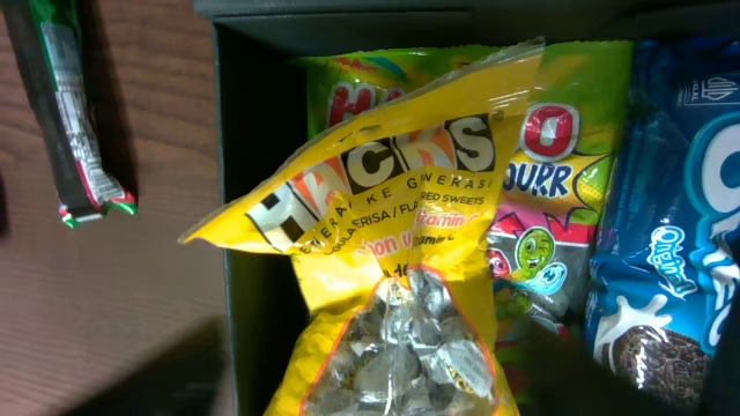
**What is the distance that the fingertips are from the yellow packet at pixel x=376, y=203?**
45 mm

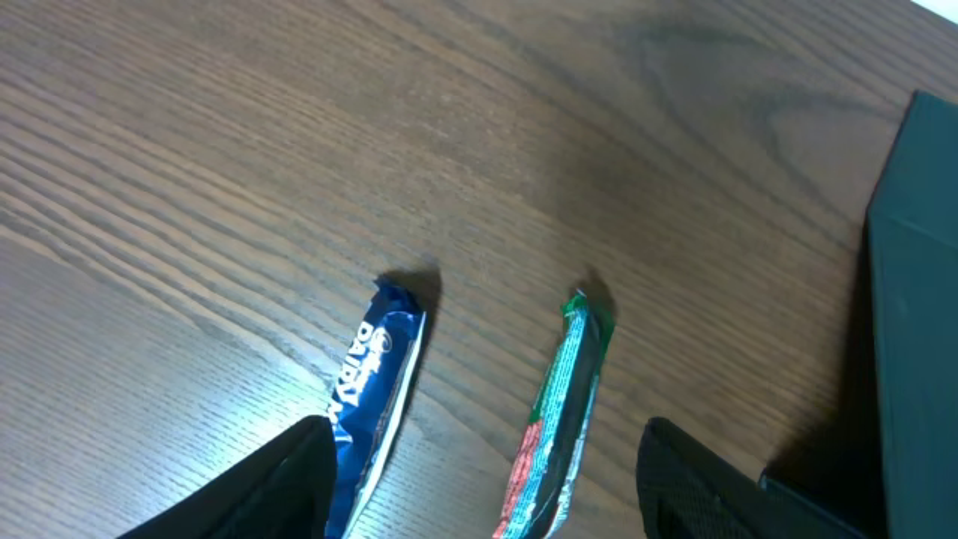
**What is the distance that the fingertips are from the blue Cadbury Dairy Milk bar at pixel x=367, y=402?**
161 mm

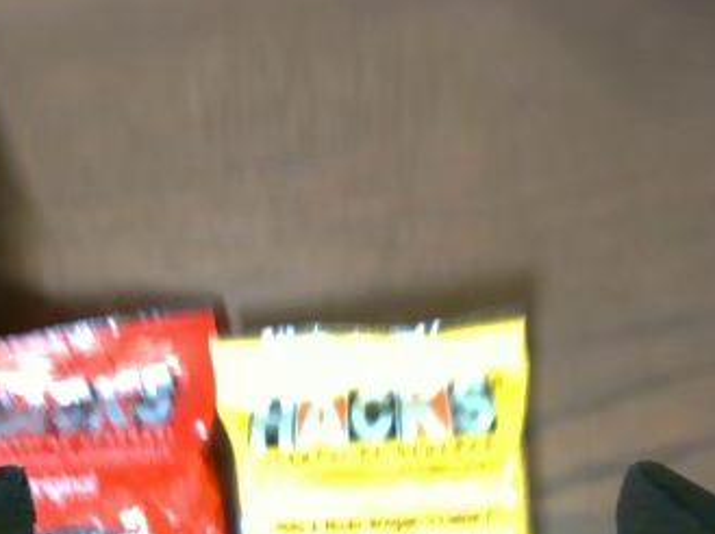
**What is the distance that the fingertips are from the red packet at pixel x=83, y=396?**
205 mm

